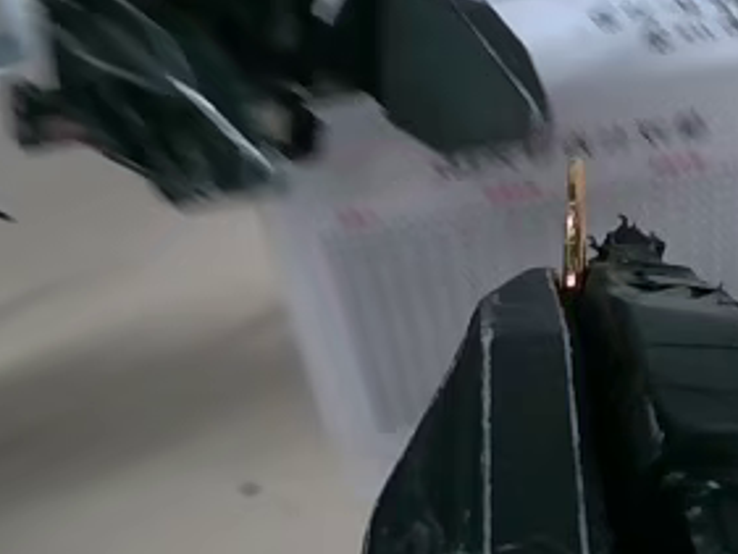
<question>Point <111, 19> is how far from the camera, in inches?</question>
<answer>7.1</answer>
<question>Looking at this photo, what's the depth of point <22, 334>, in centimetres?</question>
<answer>44.0</answer>
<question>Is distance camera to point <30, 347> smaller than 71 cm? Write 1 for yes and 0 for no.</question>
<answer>1</answer>
